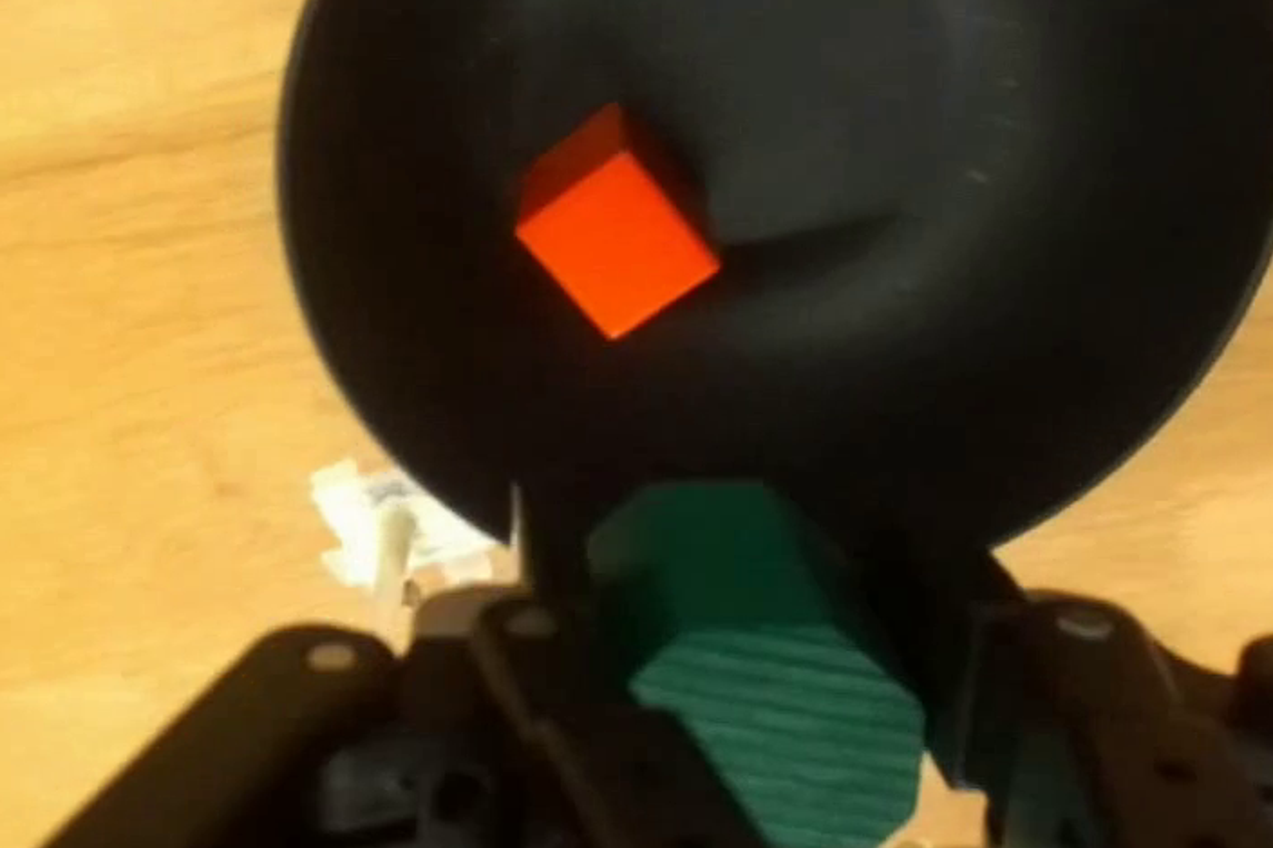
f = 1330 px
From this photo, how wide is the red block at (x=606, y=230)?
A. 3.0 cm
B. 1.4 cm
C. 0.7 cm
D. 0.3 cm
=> A. 3.0 cm
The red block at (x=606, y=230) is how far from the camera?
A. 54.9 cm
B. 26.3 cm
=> B. 26.3 cm
